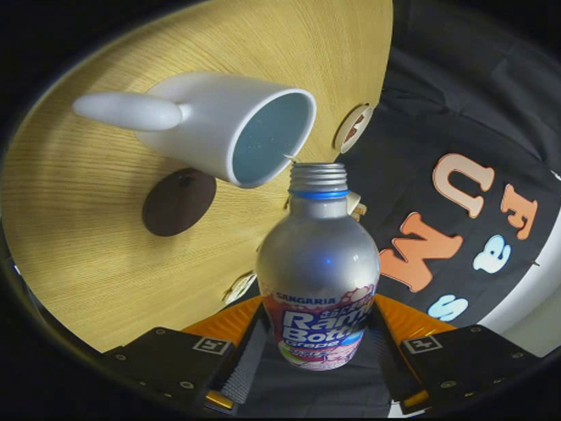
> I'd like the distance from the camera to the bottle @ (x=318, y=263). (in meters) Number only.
0.091
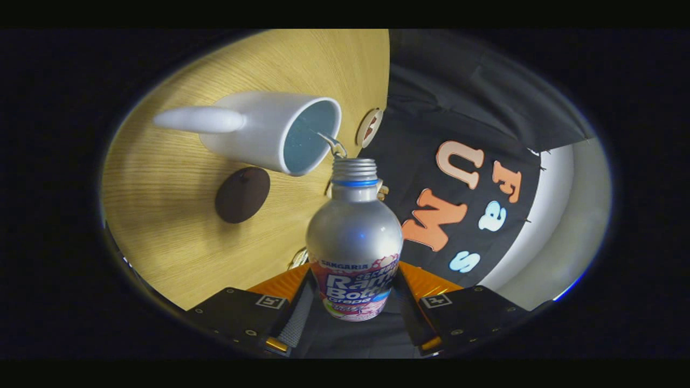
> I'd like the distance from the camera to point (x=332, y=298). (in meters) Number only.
0.108
